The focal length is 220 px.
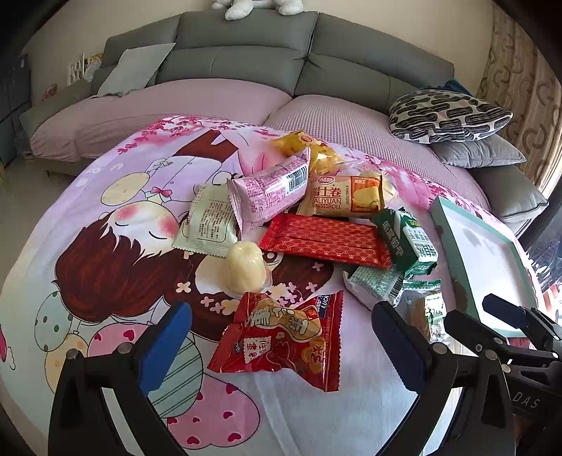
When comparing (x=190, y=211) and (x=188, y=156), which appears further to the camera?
(x=188, y=156)

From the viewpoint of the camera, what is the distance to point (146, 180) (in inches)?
8.74

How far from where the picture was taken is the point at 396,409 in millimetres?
116

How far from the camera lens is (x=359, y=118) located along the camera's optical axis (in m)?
0.534

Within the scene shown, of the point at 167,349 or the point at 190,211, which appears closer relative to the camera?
the point at 167,349

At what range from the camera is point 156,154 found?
26.3 centimetres

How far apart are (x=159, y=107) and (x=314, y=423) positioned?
74.8 cm

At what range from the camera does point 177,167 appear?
0.804ft

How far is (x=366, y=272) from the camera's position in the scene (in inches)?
7.11

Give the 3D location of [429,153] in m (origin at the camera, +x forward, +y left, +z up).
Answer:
(0.475, -0.432, 0.255)

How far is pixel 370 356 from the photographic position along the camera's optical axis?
0.149 m

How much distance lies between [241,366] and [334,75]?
1.037m

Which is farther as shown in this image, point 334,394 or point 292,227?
point 292,227

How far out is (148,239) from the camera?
18.4 centimetres

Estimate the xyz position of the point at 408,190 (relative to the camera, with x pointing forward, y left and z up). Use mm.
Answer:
(328, -228, 92)

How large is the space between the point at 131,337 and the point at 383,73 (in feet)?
3.909

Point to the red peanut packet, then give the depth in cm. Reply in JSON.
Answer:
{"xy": [281, 340], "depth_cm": 11.9}

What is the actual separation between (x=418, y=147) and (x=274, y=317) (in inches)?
24.25
